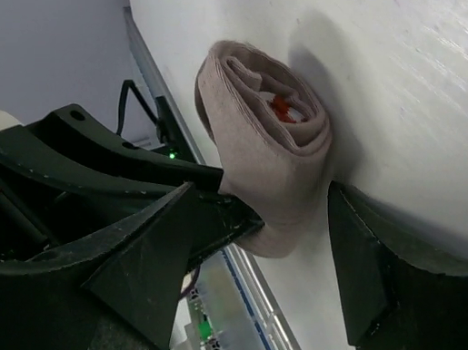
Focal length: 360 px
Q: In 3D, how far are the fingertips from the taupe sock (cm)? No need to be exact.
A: 3cm
